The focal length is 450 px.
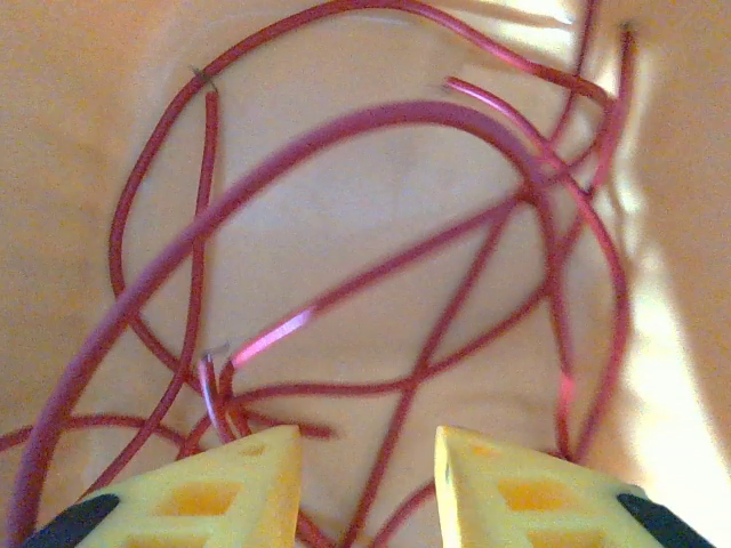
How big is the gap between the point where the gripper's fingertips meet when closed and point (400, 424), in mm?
38

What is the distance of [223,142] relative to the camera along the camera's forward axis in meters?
0.13

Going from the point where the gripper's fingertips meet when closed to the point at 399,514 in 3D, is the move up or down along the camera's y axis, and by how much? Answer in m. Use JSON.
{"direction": "down", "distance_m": 0.033}

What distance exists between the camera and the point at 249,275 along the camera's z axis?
0.431ft

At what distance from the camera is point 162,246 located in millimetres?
131

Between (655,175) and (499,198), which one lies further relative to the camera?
(499,198)

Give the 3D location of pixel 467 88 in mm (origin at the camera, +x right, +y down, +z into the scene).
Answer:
(29, -54, 127)

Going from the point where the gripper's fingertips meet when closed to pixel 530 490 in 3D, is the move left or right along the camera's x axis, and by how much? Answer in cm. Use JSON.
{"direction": "right", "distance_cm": 2.6}

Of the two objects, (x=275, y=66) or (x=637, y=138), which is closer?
(x=637, y=138)

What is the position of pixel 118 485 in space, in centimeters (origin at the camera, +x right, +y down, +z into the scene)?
(-3.7, 3.1, 6.7)

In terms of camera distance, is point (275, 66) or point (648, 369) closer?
point (648, 369)

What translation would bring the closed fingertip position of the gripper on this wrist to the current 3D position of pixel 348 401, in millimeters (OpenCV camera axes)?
(-6, 0, 38)

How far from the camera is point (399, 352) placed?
13.1 centimetres

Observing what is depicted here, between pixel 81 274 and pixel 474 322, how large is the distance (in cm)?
11.2

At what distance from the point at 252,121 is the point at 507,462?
0.11 metres

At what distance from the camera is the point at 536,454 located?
7.6 cm

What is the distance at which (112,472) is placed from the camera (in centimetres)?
12.8

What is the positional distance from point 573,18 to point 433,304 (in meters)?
0.08

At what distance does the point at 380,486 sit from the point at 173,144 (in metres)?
0.12

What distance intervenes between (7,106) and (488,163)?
0.12 m

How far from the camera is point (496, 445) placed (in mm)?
80

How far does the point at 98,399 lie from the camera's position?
130 millimetres

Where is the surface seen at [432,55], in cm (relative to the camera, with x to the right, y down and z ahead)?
(1.9, -6.5, 13.0)

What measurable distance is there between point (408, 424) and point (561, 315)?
5.4cm

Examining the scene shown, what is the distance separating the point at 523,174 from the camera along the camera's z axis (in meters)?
0.13
